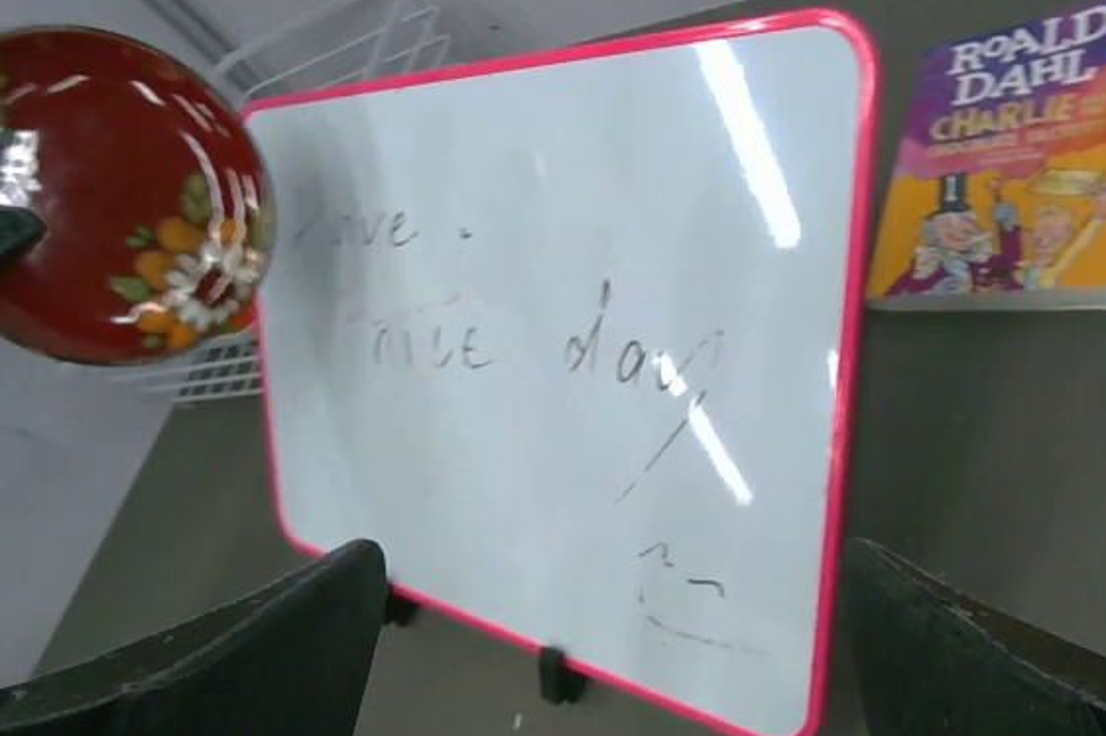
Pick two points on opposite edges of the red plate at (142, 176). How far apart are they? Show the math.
True span ≈ 15.4 cm
Edges: (136, 42), (136, 361)
Span in pixels = 361 - 42 = 319 px
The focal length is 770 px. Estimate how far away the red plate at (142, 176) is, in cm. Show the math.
Depth = focal length × true span / span in pixels = 770 × 15.4 / 319 = 37.2 cm
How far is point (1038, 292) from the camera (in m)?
0.385
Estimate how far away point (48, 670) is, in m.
0.689
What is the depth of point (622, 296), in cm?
33.7
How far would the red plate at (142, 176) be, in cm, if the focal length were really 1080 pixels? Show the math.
Depth = focal length × true span / span in pixels = 1080 × 15.4 / 319 = 52.1 cm
